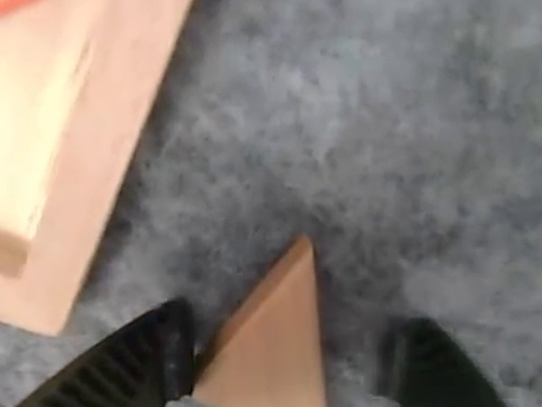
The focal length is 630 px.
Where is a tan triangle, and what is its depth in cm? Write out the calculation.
Position in the image: (261, 379)
Opposite edges: (205, 361), (320, 352)
Span in the image = sqrt((320 - 205)^2 + (361 - 352)^2) = 115 px
True span ≈ 2.1 cm
Distance = focal length * true span / span in the image = 630 * 2.1 / 115 = 11.5 cm
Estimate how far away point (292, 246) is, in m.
0.112
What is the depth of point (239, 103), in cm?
10.1
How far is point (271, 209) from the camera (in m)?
0.110
